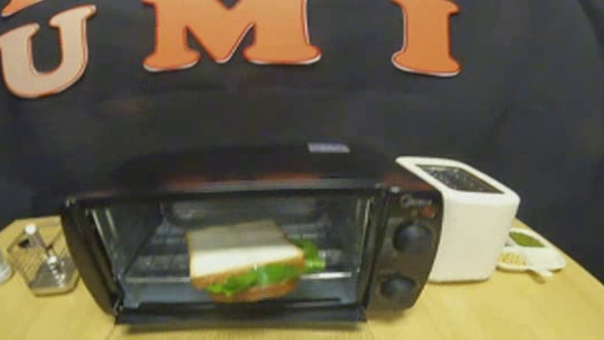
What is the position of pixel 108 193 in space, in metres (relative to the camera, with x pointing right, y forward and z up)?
(-0.179, 0.314, -0.016)

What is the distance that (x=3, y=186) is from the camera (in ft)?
2.511

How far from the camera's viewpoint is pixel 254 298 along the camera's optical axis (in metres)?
0.310

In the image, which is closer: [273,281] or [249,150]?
[273,281]

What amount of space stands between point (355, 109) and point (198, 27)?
0.381m

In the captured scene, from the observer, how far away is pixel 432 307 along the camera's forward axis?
1.355ft

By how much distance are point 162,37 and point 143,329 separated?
0.657 meters

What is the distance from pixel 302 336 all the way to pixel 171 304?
15.3 centimetres

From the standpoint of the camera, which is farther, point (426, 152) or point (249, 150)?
point (426, 152)

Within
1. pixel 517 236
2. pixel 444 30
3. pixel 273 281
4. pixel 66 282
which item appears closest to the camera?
pixel 273 281

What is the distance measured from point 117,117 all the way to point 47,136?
0.655 ft

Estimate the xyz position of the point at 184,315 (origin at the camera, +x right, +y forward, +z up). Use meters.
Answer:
(-0.127, 0.354, -0.175)

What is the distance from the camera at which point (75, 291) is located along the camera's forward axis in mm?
431

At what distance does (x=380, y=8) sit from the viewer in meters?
0.729

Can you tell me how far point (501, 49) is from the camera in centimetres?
75.9

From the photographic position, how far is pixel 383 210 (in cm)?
32.5

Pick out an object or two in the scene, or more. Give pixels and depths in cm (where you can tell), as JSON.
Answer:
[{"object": "wire holder", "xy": [43, 264]}, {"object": "black toaster oven", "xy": [399, 220], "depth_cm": 32.5}, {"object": "white toaster", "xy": [468, 220], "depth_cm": 41.8}, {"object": "sandwich", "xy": [251, 260], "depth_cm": 32.5}, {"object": "small dish", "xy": [530, 252], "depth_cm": 51.7}]

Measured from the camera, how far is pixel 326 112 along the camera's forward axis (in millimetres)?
786
